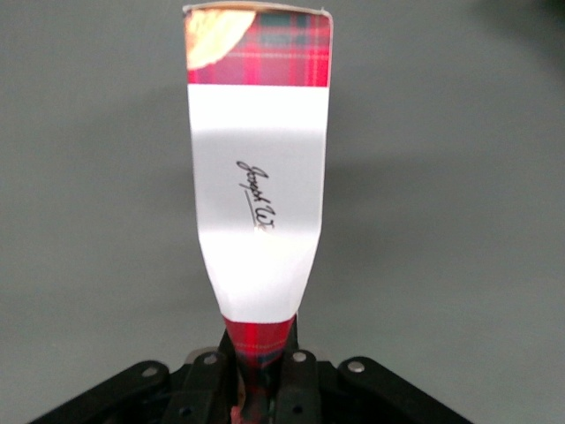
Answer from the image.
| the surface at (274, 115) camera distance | 4 inches |
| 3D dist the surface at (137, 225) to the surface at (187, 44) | 7 inches |
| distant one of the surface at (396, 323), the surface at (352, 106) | the surface at (396, 323) |
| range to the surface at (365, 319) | 11 inches |
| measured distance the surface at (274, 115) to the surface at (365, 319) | 9 inches |
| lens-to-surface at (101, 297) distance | 10 inches |
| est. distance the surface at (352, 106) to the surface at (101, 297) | 9 inches |
